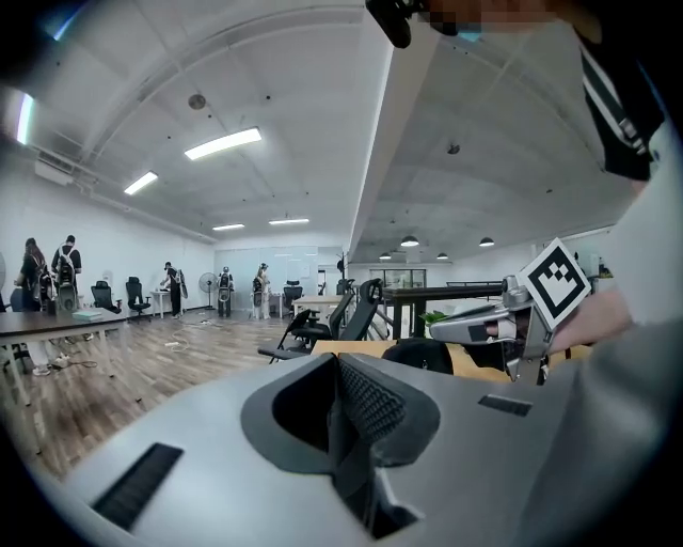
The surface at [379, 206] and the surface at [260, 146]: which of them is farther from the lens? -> The surface at [379, 206]
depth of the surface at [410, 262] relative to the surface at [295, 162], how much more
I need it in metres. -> Approx. 2.9 metres
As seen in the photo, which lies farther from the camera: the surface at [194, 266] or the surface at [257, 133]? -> The surface at [194, 266]
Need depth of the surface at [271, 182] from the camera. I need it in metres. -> Approx. 3.8 metres
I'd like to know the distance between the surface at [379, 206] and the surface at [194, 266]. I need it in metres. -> Approx. 6.8 metres
